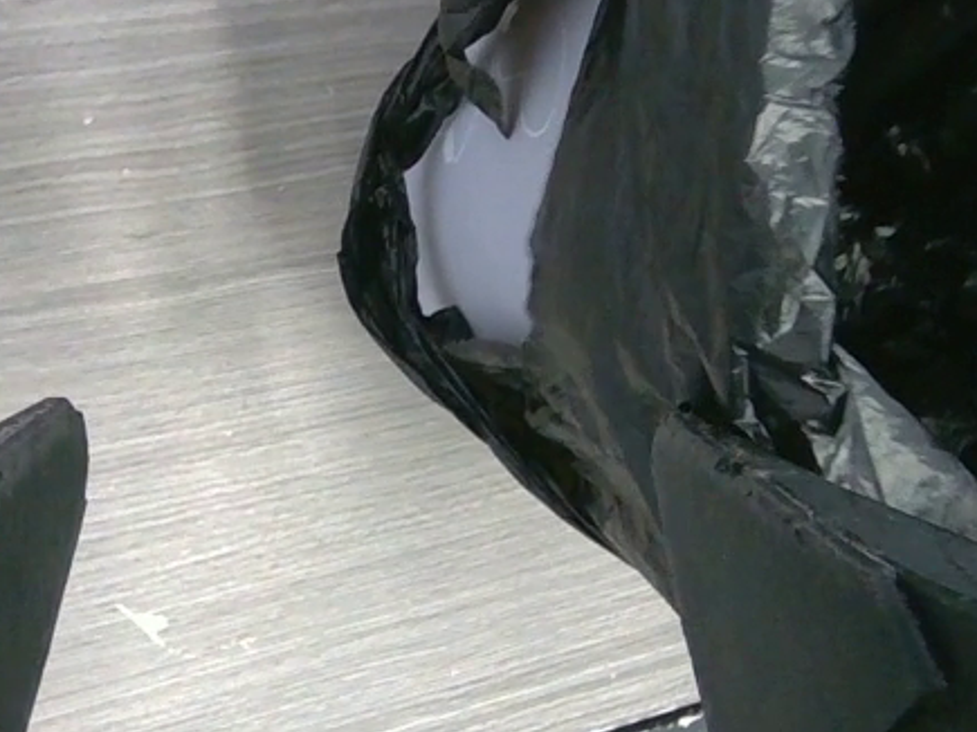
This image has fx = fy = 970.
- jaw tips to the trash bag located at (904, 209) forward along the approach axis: 15 cm
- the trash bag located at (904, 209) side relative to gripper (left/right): Right
